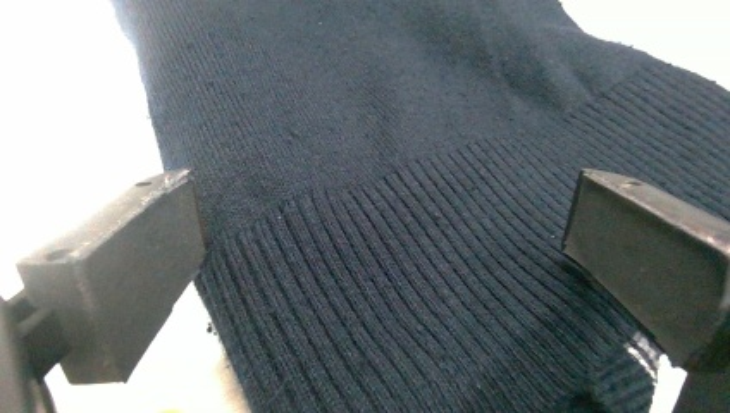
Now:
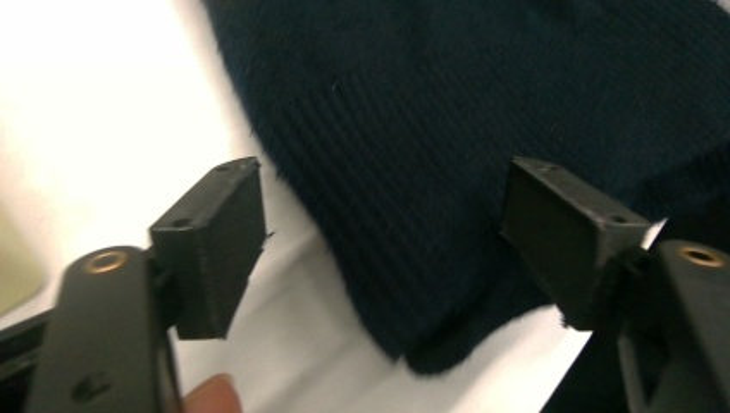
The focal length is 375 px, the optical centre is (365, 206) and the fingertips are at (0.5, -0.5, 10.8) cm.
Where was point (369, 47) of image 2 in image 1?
[328, 159]
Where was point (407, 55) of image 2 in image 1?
[374, 164]
